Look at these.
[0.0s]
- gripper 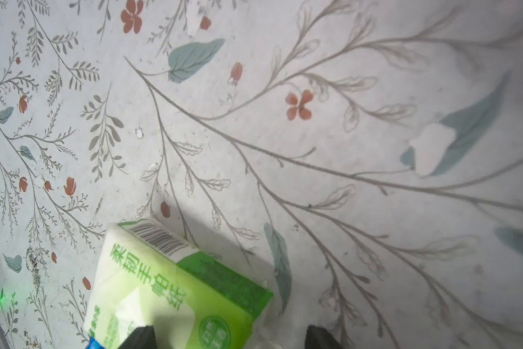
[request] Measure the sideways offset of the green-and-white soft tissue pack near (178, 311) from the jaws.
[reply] left by 20 mm
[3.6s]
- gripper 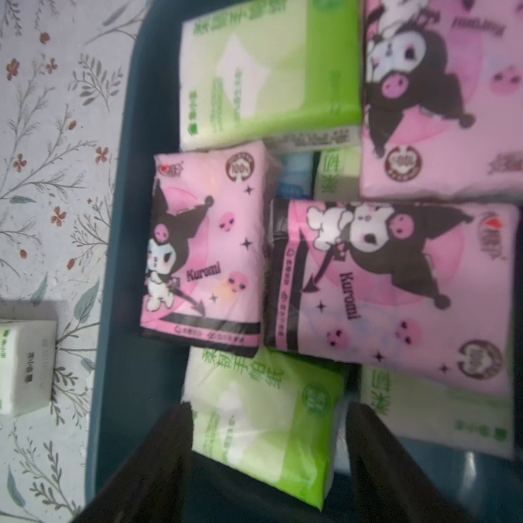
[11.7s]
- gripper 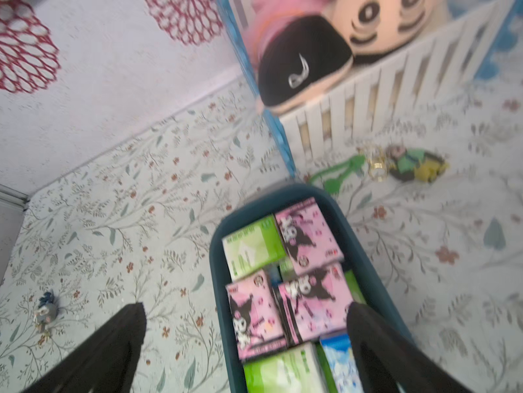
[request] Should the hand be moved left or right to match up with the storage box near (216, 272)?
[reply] left
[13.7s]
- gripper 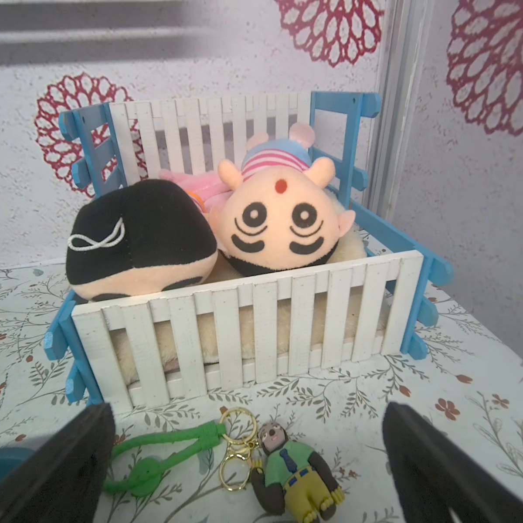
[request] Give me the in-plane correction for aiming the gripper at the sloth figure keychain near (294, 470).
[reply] right by 29 mm, down by 109 mm
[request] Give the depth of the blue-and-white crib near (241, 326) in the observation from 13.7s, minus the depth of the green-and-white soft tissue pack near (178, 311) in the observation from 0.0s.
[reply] 143 mm
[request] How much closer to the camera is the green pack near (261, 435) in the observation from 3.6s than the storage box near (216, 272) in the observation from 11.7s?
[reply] 137 mm
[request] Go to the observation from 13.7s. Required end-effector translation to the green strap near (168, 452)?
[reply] left by 60 mm, down by 132 mm, forward by 71 mm
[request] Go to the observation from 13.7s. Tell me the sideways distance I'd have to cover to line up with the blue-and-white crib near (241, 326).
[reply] left by 6 mm
